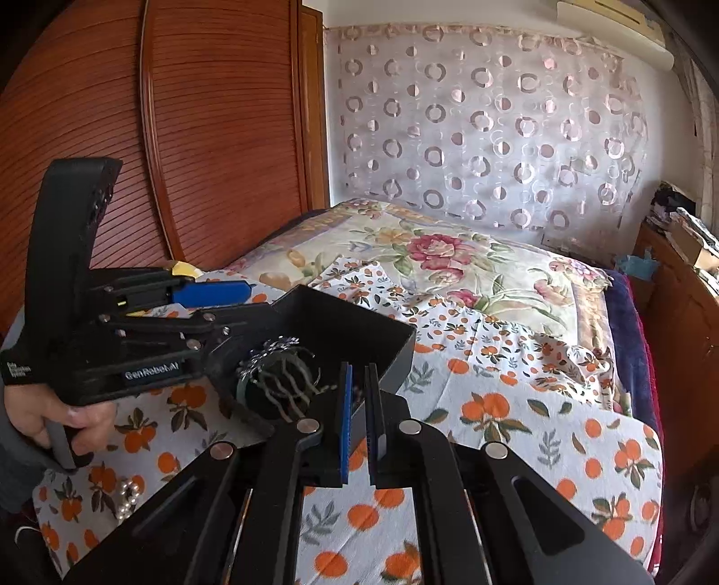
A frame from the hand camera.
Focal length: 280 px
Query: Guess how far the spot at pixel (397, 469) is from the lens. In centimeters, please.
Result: 6.8 cm
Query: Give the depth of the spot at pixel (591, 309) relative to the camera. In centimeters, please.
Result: 71.6 cm
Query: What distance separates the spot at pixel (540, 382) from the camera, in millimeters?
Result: 483 mm
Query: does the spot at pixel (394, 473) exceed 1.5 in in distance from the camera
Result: yes
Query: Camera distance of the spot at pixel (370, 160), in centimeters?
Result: 197.0 cm
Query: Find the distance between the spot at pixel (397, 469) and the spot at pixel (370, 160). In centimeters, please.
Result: 223.2 cm
